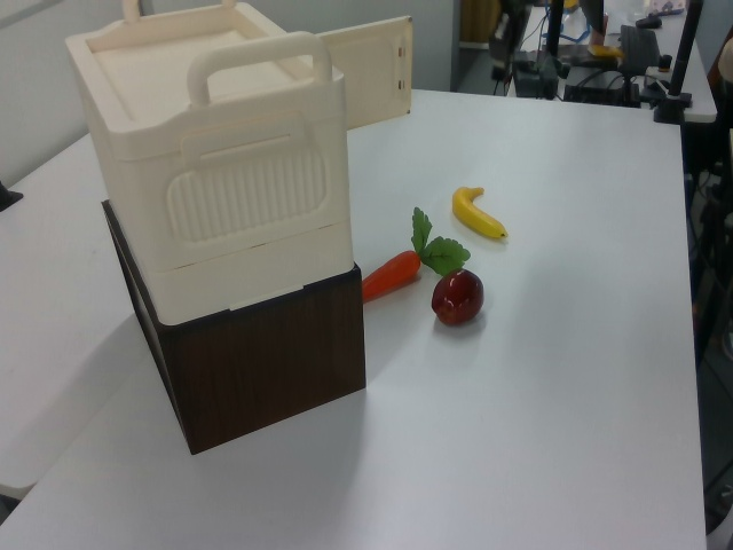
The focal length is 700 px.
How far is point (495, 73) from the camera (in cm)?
108.6
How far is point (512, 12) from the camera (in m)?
0.994
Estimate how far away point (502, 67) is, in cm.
107.4
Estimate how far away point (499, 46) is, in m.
1.014
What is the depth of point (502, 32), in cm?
100.2
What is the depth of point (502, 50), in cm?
102.4
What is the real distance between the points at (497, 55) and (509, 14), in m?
0.067
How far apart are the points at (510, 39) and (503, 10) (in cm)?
5.5
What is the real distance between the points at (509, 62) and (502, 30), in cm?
8.1
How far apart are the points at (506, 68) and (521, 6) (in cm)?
11.0
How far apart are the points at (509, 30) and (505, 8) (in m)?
0.032
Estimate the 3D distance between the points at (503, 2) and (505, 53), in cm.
7.1
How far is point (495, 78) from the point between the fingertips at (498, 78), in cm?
0.8
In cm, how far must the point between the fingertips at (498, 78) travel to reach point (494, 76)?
1.6
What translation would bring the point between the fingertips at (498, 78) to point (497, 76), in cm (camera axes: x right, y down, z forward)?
-0.5, 0.1, -1.6
